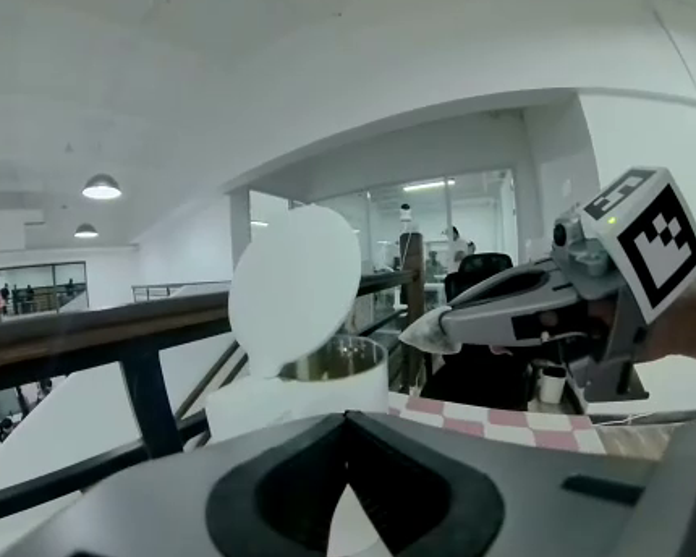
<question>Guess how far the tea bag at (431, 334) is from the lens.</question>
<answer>About 0.20m.</answer>
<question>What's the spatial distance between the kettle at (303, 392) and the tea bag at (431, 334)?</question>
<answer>About 0.12m.</answer>
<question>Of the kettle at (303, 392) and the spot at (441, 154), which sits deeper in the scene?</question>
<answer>The spot at (441, 154).</answer>
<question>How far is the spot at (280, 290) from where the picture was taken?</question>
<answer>About 0.19m.</answer>
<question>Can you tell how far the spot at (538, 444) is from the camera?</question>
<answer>About 0.33m.</answer>
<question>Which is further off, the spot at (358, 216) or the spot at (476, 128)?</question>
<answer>The spot at (358, 216).</answer>
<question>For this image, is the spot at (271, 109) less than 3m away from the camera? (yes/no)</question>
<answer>Yes.</answer>
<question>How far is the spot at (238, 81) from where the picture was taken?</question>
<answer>About 2.28m.</answer>
